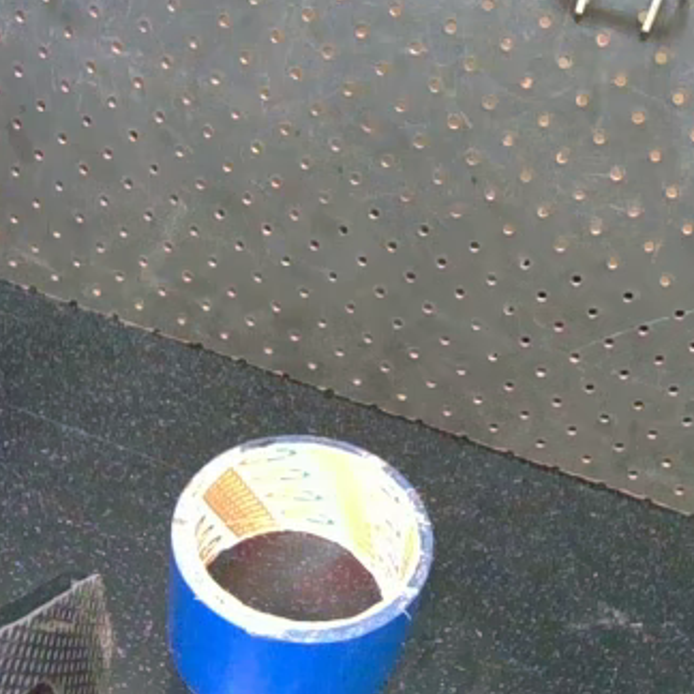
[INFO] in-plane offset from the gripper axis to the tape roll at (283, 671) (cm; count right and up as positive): [-4.8, -10.8]
